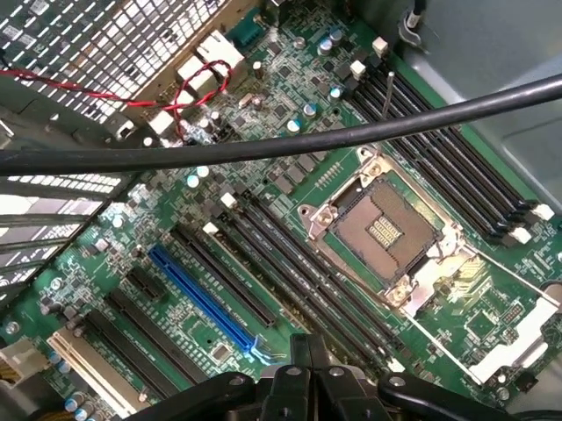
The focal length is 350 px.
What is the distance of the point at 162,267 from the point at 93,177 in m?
0.069

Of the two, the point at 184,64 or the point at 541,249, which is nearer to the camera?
the point at 184,64

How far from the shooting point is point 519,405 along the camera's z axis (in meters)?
0.231

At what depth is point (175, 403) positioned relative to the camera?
0.086m

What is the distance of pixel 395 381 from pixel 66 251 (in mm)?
223

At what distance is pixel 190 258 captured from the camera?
0.759 ft

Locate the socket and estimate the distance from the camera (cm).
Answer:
[387,232], 23.1 cm

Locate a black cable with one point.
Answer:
(281,146)

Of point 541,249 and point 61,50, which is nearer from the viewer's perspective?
point 61,50

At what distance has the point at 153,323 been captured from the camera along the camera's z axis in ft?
0.756

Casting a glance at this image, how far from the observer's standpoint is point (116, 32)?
148 millimetres

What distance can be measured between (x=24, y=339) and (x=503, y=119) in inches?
13.24

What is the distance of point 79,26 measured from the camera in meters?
0.131

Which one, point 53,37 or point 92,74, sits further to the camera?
point 92,74

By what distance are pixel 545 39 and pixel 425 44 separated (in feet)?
0.241

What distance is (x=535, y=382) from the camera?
23.0 cm

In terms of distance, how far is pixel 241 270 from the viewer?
0.760 ft

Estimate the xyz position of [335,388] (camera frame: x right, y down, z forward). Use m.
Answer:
(0.015, 0.049, 0.096)

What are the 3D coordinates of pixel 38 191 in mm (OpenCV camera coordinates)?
(-112, -11, 158)
